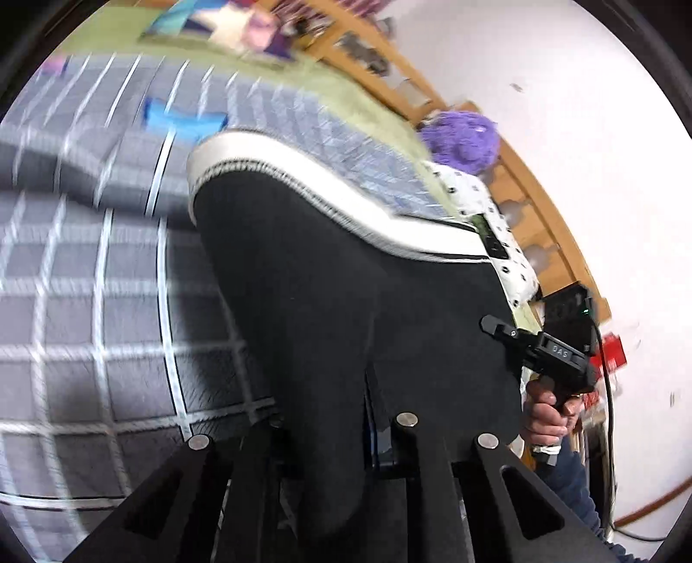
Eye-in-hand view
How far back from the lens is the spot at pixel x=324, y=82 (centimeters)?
about 56.2cm
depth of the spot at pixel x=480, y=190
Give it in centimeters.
about 98.9cm
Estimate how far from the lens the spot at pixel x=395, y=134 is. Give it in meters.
about 0.804m
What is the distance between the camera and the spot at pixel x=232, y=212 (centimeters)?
about 10.1cm
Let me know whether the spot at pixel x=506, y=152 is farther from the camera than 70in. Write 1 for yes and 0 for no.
0
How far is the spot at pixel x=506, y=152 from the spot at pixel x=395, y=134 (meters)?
about 0.642m
